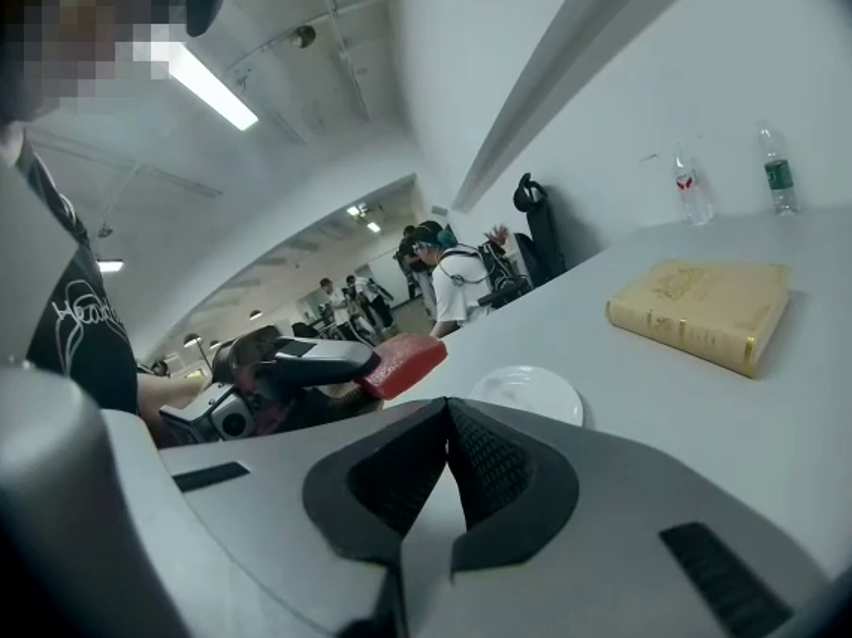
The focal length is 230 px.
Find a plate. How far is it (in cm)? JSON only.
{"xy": [529, 396], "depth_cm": 25.9}
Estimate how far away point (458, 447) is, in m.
0.093
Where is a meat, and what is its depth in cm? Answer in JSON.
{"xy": [402, 363], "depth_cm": 14.5}
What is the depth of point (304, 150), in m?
2.386
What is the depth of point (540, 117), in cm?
87.9
